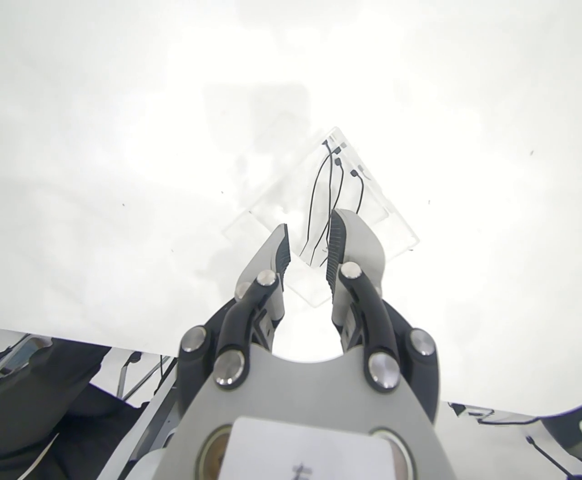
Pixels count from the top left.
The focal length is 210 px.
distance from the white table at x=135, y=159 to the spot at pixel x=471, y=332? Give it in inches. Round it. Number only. 15
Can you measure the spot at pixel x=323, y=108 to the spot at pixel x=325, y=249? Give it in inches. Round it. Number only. 4
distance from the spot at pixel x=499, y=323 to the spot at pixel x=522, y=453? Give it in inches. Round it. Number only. 127
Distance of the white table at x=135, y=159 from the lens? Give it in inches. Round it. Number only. 6
